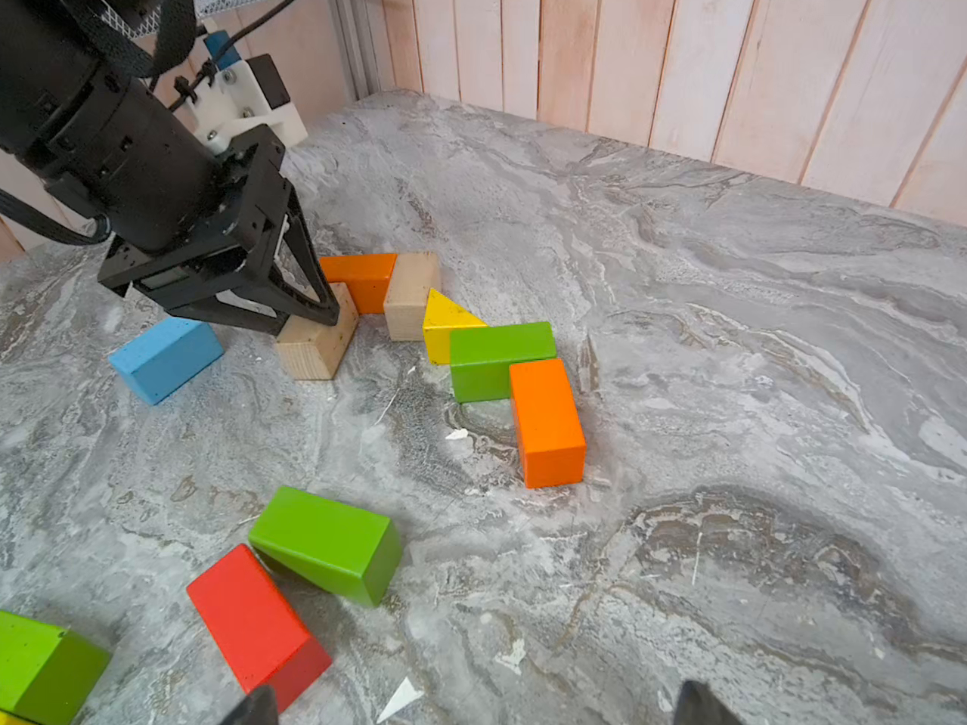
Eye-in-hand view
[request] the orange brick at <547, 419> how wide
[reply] 3.1 centimeters
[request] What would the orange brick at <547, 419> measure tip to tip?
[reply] 6.4 centimeters
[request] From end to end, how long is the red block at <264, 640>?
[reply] 6.3 centimeters
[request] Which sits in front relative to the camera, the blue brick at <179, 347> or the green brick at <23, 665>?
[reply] the green brick
